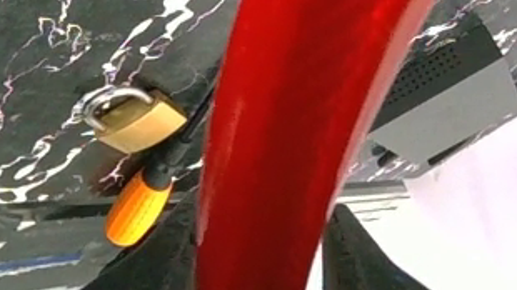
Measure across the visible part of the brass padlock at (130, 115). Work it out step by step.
Physical size ≈ 3.7 cm
Opposite edges: (97, 132), (166, 98)
Size in pixels = √((166 − 97)² + (132 − 98)²) = 77 px
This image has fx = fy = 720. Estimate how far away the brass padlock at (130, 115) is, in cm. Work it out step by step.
Depth = focal length × physical size / size in pixels = 720 × 3.7 / 77 = 34.6 cm
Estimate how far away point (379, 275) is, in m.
0.098
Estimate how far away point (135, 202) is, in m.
0.424
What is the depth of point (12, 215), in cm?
41.9
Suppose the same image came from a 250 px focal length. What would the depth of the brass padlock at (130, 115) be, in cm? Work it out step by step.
Depth = focal length × physical size / size in pixels = 250 × 3.7 / 77 = 12.0 cm
